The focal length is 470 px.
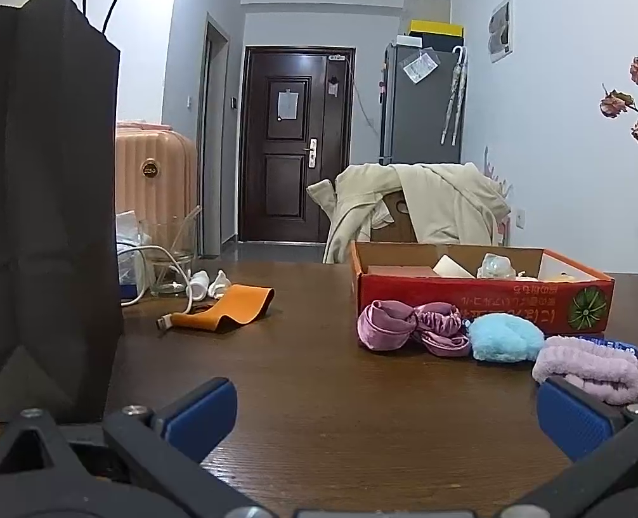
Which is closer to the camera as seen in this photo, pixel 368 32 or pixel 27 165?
pixel 27 165

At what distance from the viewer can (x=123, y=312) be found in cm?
59.8

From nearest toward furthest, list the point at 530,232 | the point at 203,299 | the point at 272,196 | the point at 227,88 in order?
1. the point at 203,299
2. the point at 530,232
3. the point at 227,88
4. the point at 272,196

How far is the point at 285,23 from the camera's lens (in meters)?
4.684

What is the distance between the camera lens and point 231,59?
440.3 cm

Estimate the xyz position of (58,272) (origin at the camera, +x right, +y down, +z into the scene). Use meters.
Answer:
(-0.193, 0.009, 0.311)

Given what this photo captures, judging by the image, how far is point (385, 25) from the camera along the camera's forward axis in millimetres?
4628

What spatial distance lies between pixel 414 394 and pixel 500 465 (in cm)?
12.1

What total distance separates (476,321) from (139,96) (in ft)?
9.459

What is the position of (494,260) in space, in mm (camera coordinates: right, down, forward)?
(271, 2, 698)

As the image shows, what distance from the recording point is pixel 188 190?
0.784m

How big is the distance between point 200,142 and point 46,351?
12.615 ft

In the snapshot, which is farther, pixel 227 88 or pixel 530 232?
pixel 227 88

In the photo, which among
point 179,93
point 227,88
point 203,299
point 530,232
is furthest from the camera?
point 227,88

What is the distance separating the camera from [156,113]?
2815 mm

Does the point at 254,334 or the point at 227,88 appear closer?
the point at 254,334

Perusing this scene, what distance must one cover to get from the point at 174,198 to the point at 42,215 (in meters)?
0.439

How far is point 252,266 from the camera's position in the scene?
87.6 cm

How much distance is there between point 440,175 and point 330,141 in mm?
3719

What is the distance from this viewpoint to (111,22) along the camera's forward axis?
105.81 inches

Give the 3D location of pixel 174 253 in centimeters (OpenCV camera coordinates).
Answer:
(-22.6, -0.8, 71.9)

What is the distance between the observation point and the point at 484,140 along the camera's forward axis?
2.669 m

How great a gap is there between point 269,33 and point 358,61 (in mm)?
1030
